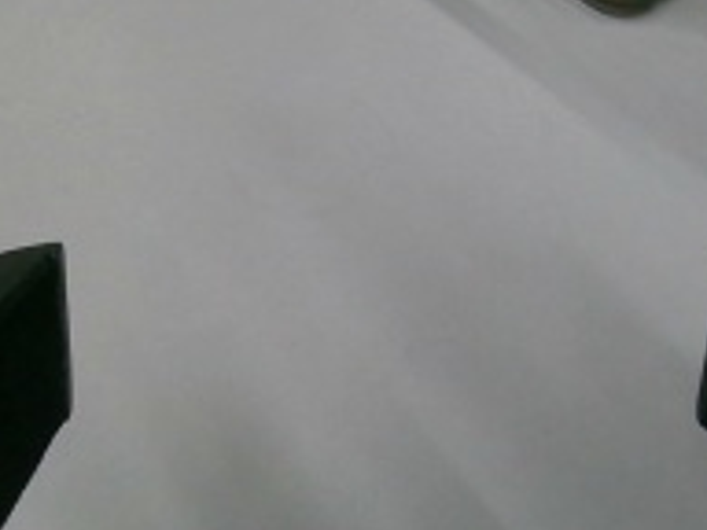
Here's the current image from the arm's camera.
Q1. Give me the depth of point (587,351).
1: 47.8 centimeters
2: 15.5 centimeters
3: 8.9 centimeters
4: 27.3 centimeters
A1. 2

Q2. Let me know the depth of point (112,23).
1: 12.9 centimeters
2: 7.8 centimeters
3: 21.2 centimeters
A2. 3

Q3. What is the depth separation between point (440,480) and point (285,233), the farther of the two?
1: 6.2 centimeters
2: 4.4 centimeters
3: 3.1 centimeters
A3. 3

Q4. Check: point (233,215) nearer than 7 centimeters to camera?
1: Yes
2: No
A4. 2

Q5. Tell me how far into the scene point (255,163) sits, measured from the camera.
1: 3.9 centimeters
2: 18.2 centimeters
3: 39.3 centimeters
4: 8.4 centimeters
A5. 2

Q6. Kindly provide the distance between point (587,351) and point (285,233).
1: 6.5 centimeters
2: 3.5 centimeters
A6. 1

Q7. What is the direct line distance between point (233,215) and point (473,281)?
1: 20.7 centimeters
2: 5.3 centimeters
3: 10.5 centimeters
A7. 2

